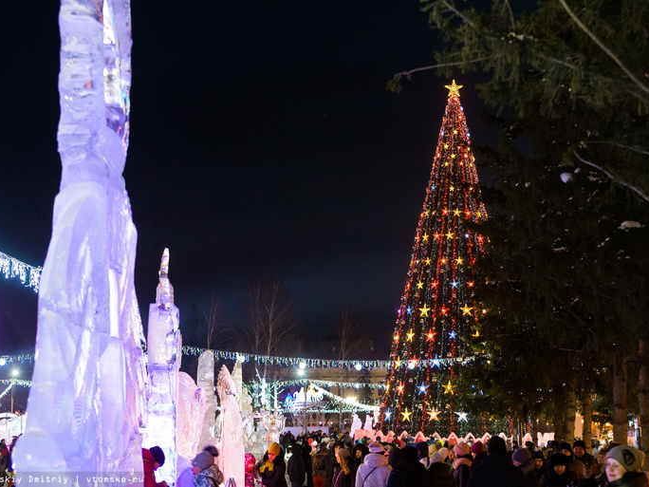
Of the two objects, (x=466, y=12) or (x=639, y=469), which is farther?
(x=466, y=12)

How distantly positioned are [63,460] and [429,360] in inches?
1057

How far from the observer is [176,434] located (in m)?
10.5

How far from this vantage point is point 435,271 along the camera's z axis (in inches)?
1172

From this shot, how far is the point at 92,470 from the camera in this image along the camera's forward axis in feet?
13.7

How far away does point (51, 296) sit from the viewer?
4.21m

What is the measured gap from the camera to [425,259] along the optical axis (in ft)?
97.2

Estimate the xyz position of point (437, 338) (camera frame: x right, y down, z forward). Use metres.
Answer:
(4.76, 3.98, 31.16)

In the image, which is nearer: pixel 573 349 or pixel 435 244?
pixel 573 349

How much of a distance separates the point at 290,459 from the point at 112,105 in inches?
398

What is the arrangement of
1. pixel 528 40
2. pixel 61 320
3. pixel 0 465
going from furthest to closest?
pixel 0 465 → pixel 528 40 → pixel 61 320

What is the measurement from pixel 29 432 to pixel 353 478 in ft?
22.5

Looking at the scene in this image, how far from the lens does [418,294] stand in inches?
1188

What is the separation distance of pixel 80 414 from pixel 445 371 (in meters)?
28.6

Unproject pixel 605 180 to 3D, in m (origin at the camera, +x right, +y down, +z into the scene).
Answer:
(4.83, -1.07, 12.73)

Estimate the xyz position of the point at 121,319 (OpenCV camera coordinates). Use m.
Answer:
(-1.25, 0.47, 4.61)

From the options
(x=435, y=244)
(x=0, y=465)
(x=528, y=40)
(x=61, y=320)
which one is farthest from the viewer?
(x=435, y=244)

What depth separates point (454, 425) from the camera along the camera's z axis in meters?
29.9

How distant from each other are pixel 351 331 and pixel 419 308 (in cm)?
2278

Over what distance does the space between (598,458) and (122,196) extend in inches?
401

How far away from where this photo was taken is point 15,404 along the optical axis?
6781cm

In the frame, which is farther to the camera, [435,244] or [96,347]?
[435,244]

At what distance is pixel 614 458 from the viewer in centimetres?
548
